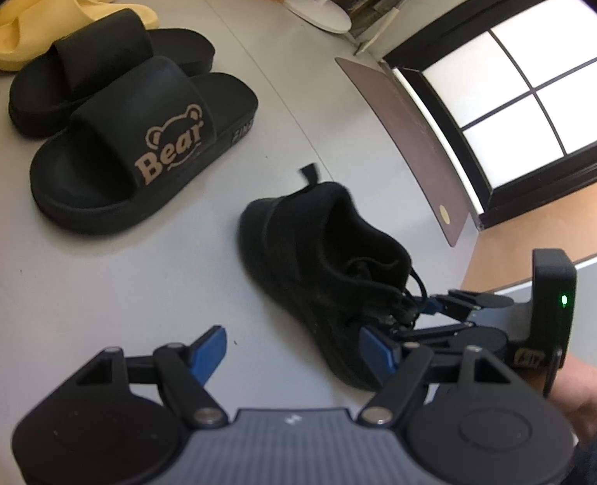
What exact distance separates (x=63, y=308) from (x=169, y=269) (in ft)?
0.33

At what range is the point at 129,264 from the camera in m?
0.20

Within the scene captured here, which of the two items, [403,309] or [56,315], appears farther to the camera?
[403,309]

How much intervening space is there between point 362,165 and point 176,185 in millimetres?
349

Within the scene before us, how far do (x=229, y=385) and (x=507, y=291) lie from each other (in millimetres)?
557

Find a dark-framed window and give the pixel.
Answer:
(508,97)

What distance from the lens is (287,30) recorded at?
1.827ft

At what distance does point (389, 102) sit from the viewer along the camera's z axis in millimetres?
754

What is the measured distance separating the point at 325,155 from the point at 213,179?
0.677ft

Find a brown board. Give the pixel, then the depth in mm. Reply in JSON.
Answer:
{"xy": [407, 144], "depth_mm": 701}

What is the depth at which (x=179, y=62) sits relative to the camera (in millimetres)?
266

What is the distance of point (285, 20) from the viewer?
579 mm

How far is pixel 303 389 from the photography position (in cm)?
26.4

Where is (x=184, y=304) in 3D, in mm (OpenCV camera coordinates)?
(-96, 52, 224)

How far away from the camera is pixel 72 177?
0.554ft

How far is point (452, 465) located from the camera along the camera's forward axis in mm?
38

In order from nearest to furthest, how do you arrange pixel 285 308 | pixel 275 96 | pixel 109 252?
pixel 109 252 → pixel 285 308 → pixel 275 96

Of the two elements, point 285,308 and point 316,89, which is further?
point 316,89

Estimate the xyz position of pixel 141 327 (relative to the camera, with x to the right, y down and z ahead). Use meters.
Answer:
(-0.123, 0.065, 0.194)
